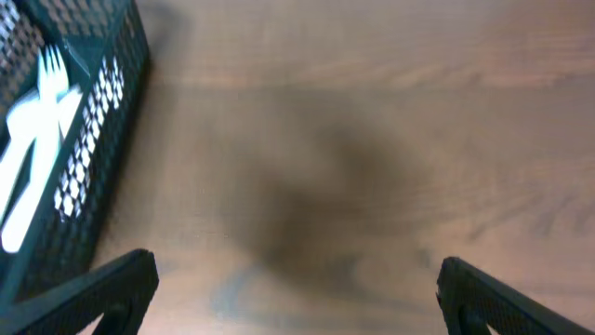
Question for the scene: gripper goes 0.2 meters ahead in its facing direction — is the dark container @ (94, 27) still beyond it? yes
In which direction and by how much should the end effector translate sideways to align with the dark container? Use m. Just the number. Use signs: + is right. -0.213
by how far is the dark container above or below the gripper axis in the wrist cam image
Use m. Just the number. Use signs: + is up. +0.073
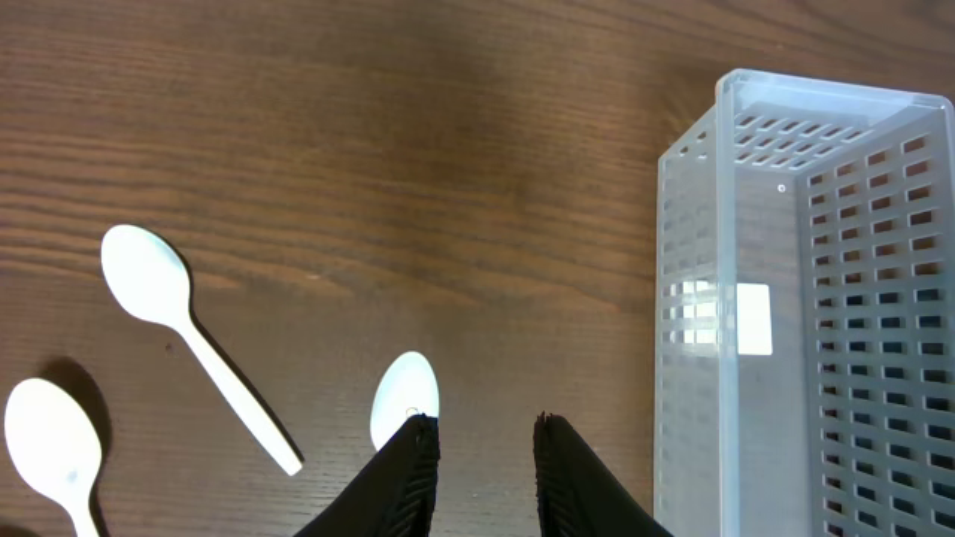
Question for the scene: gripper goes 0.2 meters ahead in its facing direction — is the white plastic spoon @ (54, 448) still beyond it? no
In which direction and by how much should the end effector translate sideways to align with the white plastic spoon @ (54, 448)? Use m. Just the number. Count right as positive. -0.214
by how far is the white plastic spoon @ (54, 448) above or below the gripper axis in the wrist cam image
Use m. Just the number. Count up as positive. -0.115
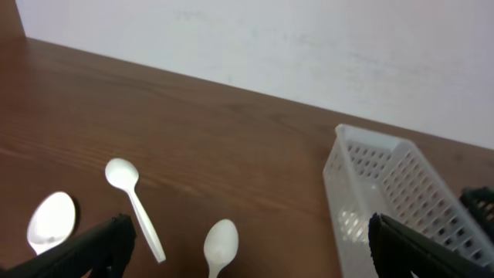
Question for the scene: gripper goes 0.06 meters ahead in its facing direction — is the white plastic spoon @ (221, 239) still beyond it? yes
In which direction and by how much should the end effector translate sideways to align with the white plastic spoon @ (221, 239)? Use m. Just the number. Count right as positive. -0.031
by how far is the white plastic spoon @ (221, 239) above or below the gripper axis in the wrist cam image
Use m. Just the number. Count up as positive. -0.158
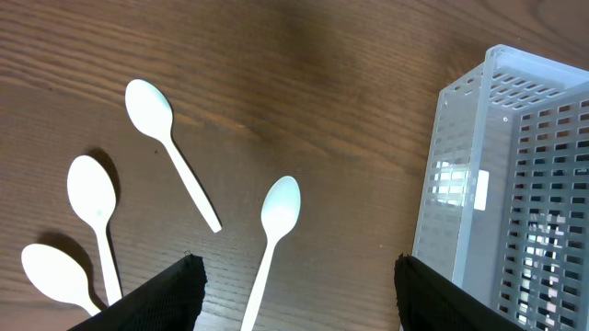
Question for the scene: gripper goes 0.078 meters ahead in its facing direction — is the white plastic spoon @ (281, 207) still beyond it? yes
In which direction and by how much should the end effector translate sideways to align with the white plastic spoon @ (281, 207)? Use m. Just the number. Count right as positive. -0.015
